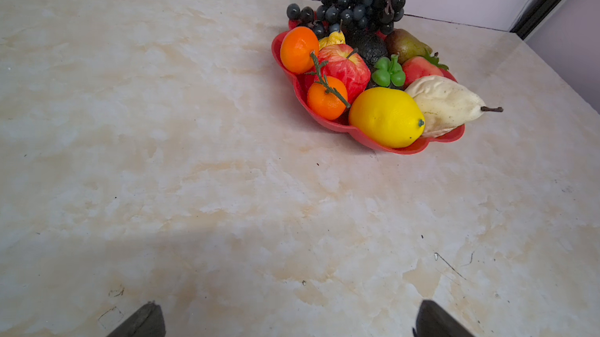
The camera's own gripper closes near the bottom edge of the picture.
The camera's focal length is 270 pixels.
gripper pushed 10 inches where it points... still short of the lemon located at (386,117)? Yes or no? no
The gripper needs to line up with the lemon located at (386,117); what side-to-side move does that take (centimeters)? 10.0 centimeters to the right
